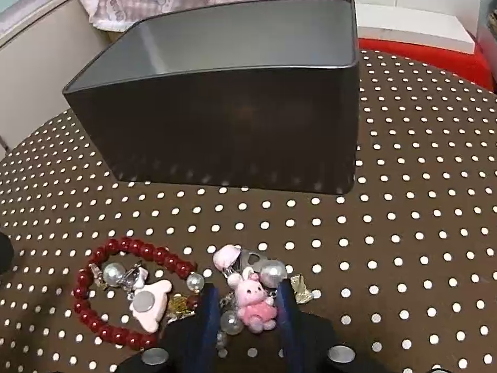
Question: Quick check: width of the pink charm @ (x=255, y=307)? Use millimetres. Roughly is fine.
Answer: ~13 mm

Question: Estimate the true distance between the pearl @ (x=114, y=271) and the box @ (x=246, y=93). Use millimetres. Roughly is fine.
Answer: ~98 mm

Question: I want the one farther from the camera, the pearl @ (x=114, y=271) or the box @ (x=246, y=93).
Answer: The pearl

